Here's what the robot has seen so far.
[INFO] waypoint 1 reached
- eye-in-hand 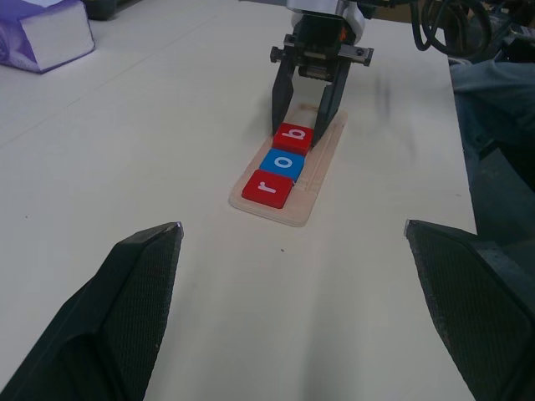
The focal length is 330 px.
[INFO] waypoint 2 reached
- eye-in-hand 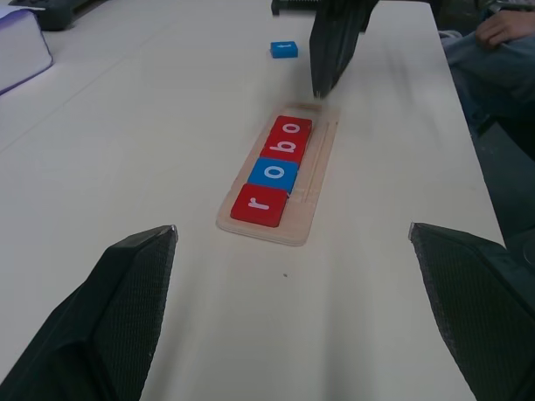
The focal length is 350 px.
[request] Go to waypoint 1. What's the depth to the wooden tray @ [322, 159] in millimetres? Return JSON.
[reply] {"value_mm": 293}
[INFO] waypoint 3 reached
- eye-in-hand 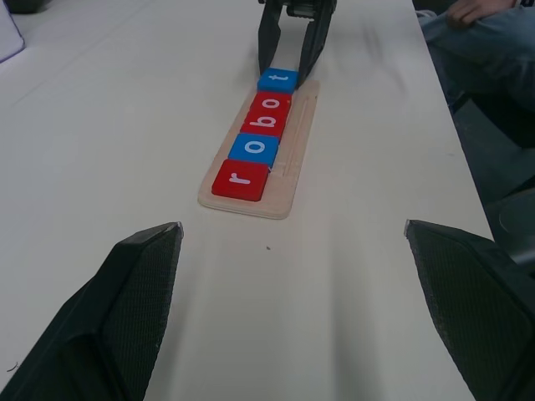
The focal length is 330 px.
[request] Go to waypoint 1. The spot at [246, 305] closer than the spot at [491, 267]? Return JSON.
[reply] {"value": false}
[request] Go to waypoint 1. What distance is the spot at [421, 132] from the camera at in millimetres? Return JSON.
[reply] {"value_mm": 343}
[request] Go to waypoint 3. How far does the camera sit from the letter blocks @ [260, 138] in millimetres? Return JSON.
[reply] {"value_mm": 259}
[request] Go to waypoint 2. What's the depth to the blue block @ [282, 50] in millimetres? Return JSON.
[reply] {"value_mm": 421}
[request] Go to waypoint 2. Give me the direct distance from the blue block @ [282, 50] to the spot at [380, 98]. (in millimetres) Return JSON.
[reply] {"value_mm": 140}
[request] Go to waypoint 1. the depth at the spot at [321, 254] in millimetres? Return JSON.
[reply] {"value_mm": 222}
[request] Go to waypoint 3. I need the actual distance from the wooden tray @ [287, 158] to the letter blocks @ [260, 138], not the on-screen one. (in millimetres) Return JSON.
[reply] {"value_mm": 29}
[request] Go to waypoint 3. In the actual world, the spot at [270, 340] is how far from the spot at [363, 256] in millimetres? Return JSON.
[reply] {"value_mm": 75}
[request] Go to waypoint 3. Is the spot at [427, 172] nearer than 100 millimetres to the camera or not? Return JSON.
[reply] {"value": false}
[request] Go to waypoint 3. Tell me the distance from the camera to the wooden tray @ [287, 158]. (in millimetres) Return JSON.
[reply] {"value_mm": 251}
